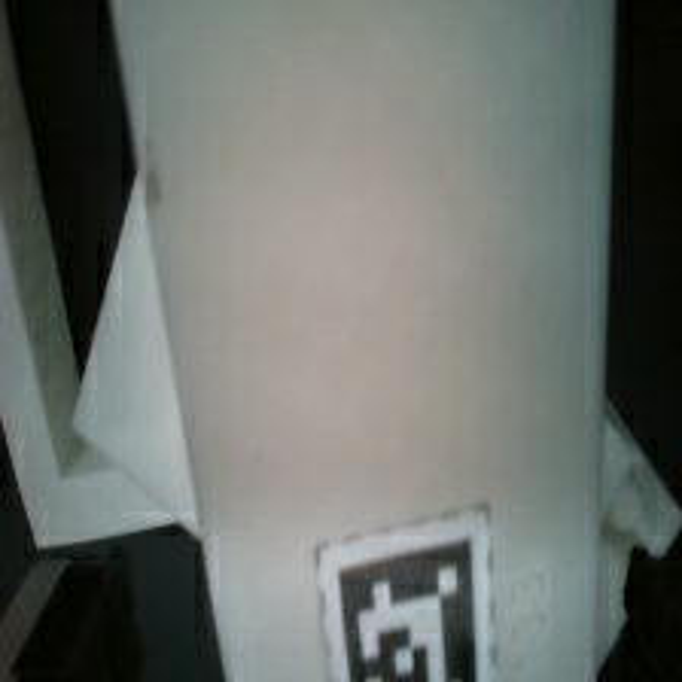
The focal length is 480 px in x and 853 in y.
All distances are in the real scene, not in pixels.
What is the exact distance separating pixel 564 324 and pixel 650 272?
0.696 feet

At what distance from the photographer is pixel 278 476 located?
6.8 cm

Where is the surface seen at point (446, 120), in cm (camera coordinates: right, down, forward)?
(1.2, -1.5, 5.8)

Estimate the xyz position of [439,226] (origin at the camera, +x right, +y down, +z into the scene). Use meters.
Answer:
(0.012, -0.008, 0.061)

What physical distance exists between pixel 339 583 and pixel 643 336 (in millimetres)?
231

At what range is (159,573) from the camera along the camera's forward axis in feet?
0.87

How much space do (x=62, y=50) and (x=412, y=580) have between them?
21.8cm

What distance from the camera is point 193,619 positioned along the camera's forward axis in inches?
10.68

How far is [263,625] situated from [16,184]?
0.20 meters

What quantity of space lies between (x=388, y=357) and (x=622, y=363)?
0.23 meters

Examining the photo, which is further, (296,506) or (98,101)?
(98,101)

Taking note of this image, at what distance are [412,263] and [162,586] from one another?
0.807 feet

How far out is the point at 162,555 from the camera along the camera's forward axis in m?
0.26

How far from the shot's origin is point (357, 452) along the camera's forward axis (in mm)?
67

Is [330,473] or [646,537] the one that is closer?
[330,473]

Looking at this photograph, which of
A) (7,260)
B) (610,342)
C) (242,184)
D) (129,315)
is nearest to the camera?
(242,184)

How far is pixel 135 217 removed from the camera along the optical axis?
92 mm

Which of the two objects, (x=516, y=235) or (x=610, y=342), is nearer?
(x=516, y=235)

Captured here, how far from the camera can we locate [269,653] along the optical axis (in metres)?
0.07

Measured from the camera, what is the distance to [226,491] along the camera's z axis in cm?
6.8

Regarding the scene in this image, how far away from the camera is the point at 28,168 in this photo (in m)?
0.22

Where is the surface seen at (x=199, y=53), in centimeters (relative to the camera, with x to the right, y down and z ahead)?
(-1.7, -1.9, 5.6)

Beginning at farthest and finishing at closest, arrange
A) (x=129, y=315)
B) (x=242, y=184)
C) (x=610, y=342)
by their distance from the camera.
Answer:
1. (x=610, y=342)
2. (x=129, y=315)
3. (x=242, y=184)
